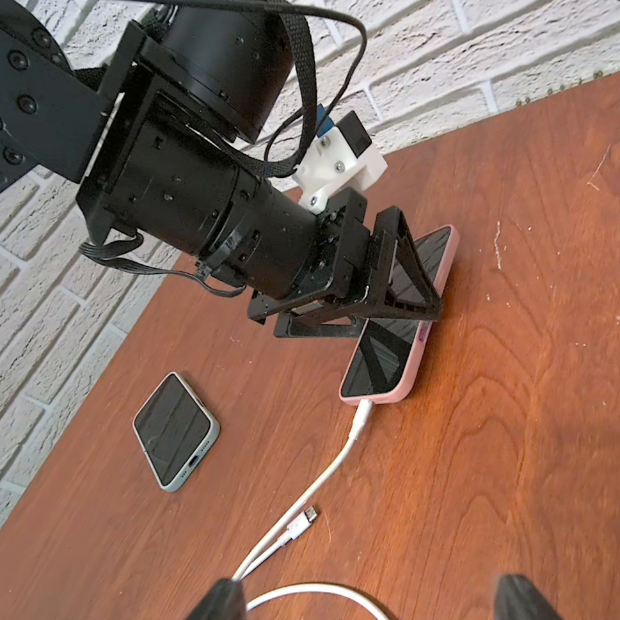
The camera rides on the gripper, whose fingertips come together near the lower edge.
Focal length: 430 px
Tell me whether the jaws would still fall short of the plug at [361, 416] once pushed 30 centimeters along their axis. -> no
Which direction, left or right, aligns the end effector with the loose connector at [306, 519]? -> Should be left.
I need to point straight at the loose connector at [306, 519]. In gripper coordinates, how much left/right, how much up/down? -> Move 0.048 meters to the left and 0.141 meters down.
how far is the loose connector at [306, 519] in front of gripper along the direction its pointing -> 0.160 meters more.
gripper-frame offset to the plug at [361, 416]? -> In the end effector's own frame, reaching the plug at [361, 416] takes a move of 0.011 meters to the left, 0.089 meters down and 0.200 meters forward.
